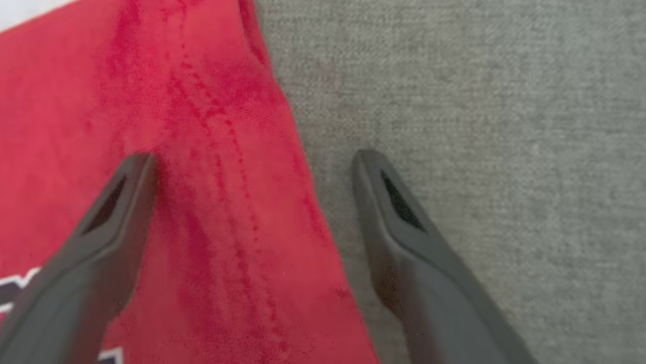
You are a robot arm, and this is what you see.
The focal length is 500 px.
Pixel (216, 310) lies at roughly 3.6 inches from the camera.
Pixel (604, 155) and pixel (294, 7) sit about 2.7 inches from each other.
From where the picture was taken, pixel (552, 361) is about 3.5 inches away.
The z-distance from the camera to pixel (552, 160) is 3.8 inches.
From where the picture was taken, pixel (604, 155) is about 3.7 inches away.
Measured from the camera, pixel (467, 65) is 4.0 inches away.
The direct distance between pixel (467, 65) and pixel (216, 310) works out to 2.7 inches.
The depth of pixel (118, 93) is 4.1 inches.
